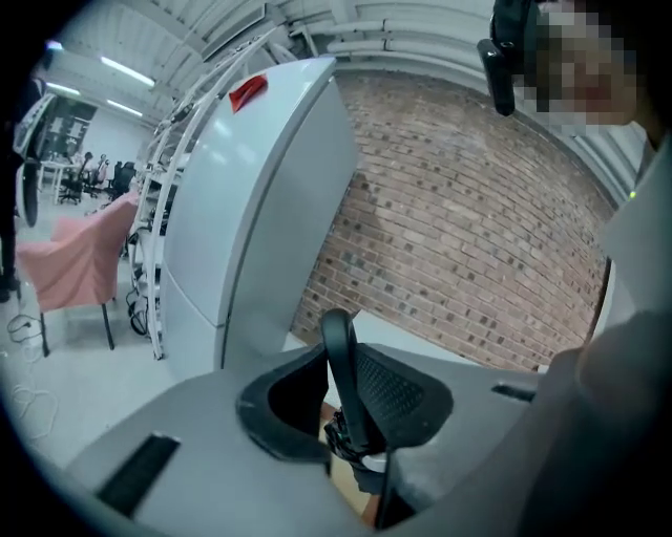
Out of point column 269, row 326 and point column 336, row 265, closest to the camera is point column 269, row 326.
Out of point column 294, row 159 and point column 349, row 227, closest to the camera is point column 294, row 159.
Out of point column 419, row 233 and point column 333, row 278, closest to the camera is point column 419, row 233.
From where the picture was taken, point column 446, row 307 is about 715 mm away.
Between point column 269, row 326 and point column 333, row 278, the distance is 428 mm.
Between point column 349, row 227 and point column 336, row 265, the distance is 231 mm.
